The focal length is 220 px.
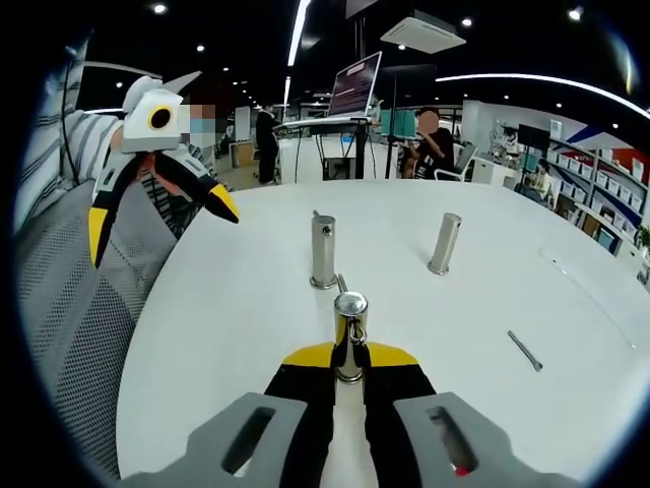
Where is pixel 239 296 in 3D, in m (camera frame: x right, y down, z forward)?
(-0.091, 0.044, 0.178)

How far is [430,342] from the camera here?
0.461ft

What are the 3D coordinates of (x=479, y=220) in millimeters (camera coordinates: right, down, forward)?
(284, -56, 362)

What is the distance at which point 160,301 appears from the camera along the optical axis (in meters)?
0.158

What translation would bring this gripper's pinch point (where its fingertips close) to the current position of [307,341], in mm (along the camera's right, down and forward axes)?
(-27, 5, 18)

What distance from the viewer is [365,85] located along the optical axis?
1.726 ft

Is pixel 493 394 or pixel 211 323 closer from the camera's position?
pixel 493 394

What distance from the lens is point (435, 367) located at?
0.396 feet

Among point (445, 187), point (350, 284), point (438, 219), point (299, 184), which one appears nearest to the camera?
point (350, 284)

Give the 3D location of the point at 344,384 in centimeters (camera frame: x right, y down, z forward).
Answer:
(0.4, 8.5, 11.5)

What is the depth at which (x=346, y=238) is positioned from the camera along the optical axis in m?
0.278

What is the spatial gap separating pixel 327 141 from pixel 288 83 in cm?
382.6

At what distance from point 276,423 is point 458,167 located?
2325 millimetres

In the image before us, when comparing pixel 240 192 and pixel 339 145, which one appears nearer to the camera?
pixel 240 192

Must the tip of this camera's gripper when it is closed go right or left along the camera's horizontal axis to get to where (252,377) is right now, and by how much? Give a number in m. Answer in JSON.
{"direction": "left", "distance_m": 0.060}

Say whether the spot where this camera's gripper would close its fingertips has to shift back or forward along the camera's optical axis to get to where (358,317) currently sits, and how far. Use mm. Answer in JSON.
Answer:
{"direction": "back", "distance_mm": 30}

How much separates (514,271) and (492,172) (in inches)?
130.56

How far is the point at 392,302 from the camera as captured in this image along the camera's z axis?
179 mm

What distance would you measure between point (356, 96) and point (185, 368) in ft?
2.502

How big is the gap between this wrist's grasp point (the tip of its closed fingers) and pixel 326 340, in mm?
23

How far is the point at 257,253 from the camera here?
24.1cm

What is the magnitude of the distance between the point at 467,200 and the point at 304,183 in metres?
0.426

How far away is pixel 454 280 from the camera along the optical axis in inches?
8.04

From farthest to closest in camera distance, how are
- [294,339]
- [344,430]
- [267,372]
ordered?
[294,339]
[267,372]
[344,430]

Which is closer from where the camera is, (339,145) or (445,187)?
(445,187)

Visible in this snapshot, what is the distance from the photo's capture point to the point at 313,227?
169mm
